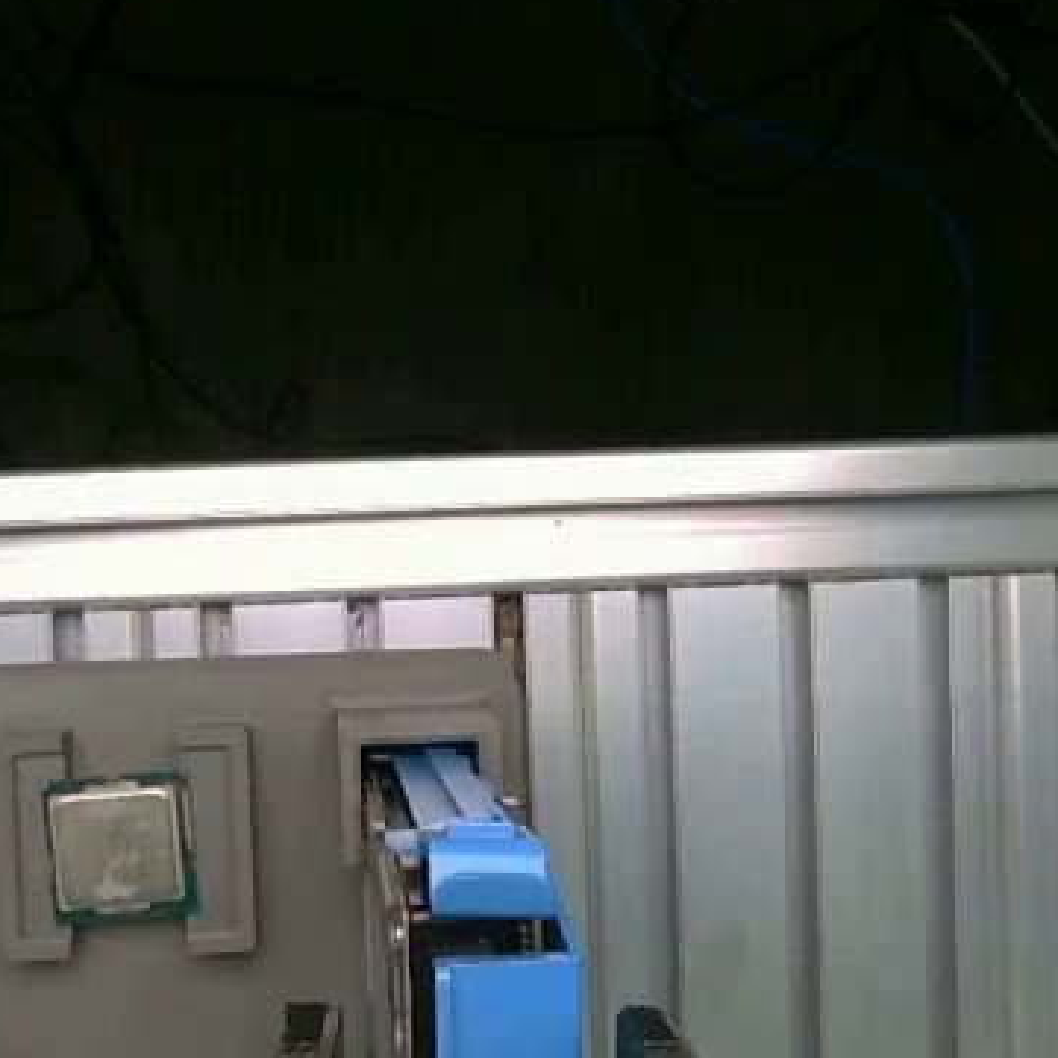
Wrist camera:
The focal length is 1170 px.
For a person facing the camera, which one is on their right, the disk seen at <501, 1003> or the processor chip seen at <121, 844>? The processor chip.
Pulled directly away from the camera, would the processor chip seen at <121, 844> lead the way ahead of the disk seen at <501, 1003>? Yes.
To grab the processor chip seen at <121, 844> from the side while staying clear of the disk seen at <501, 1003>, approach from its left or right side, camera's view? Left.
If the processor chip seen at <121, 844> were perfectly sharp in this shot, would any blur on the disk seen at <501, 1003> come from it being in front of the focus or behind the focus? In front of the focus.
